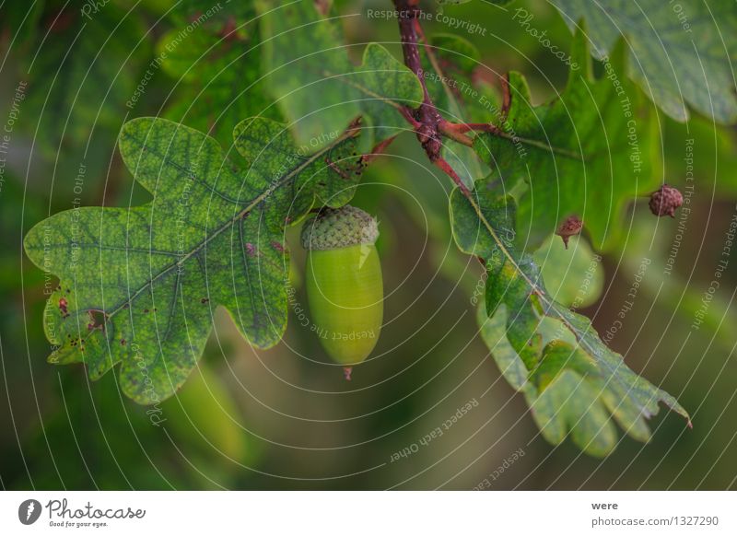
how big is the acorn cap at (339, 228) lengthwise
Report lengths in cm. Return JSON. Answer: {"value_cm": 1.5}
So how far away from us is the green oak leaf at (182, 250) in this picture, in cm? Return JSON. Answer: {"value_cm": 21.7}
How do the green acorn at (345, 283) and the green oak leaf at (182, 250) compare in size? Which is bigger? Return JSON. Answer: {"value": "green oak leaf"}
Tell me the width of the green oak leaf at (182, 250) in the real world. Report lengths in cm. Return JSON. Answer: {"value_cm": 5.0}
